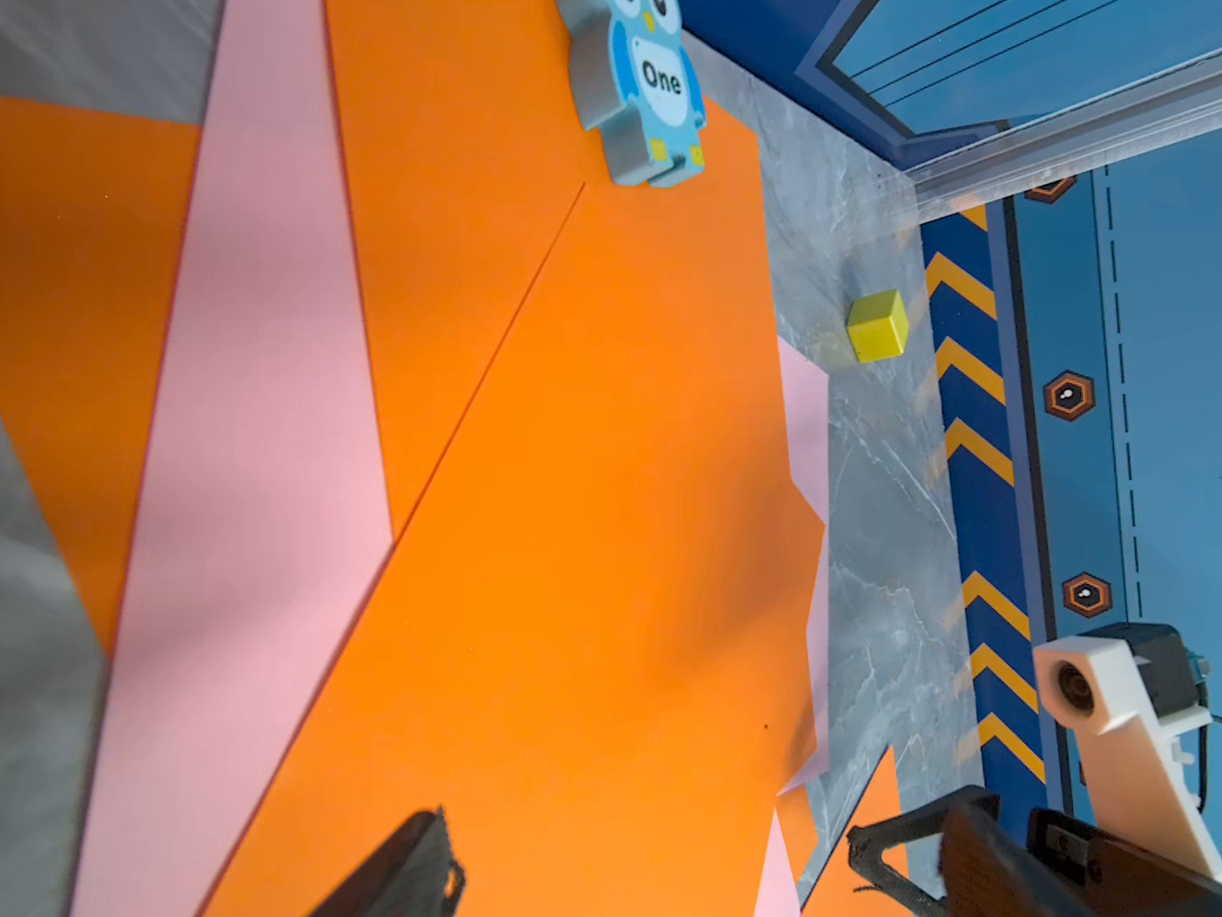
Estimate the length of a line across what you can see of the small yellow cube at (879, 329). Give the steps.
Actual size: about 3.9 cm
Endpoints: (871, 296), (886, 358)
Size in pixels = sqrt((886 - 871)^2 + (358 - 296)^2) = 64 px
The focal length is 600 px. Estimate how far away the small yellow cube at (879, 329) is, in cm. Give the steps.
Distance = focal length * actual size / size in pixels = 600 * 3.9 / 64 = 36.6 cm
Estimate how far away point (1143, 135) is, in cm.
51.8
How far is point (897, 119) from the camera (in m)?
0.472
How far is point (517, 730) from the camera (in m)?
0.166
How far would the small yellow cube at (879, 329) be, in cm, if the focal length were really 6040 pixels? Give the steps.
Distance = focal length * actual size / size in pixels = 6040 * 3.9 / 64 = 368.1 cm
